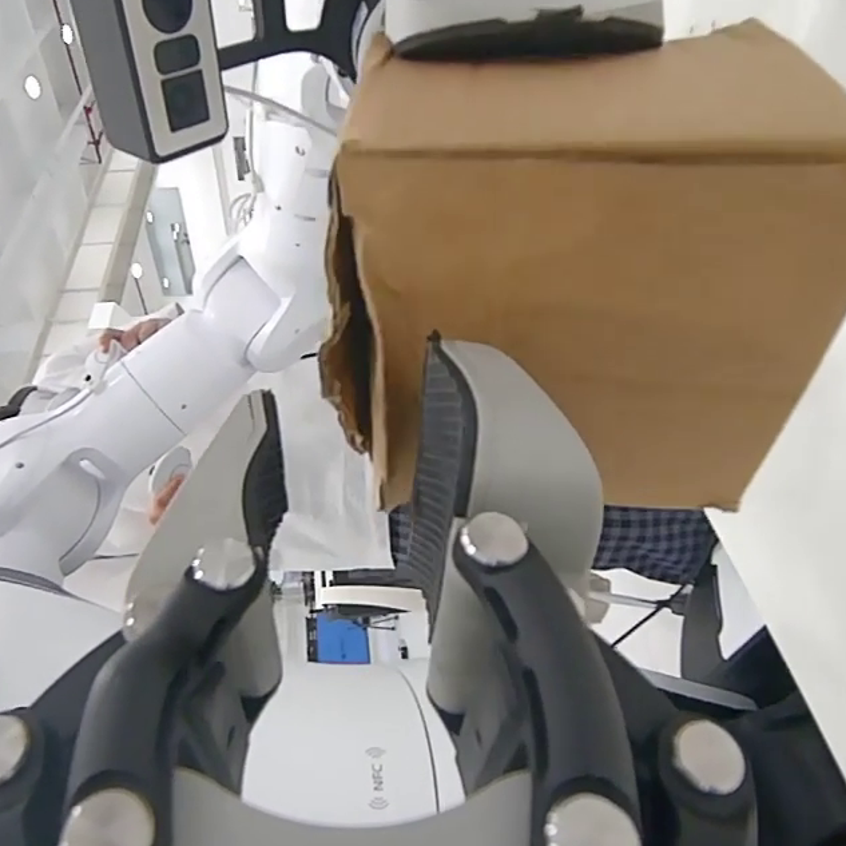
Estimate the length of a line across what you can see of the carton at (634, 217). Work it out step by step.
True size ≈ 9.5 cm
Endpoints: (622, 58), (657, 506)
Size in pixels = sqrt((657 - 622)^2 + (506 - 58)^2) = 449 px
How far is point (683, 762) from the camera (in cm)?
6.6
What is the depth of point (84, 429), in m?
0.510
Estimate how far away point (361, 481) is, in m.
0.838
